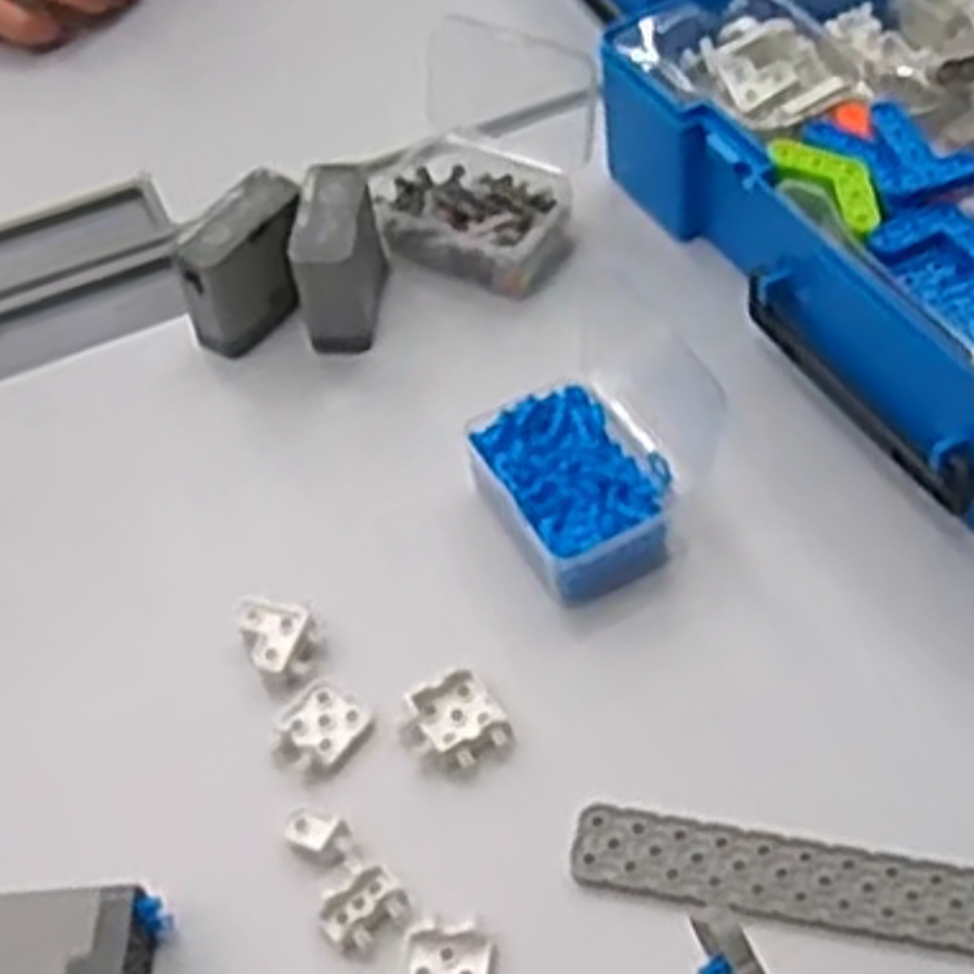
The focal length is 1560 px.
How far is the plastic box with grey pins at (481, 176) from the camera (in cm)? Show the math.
Opposite edges: (534, 35), (445, 274)
Actual span ≈ 10.3 cm
Apparent span = √((534 − 445)² + (274 − 35)²) = 255 px
Distance = focal length × actual span ÷ apparent span = 1560 × 10.3 ÷ 255 = 63.0 cm
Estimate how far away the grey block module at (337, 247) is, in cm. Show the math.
Opposite edges: (315, 165), (359, 352)
Actual span ≈ 7.5 cm
Apparent span = √((359 − 315)² + (352 − 165)²) = 192 px
Distance = focal length × actual span ÷ apparent span = 1560 × 7.5 ÷ 192 = 60.9 cm
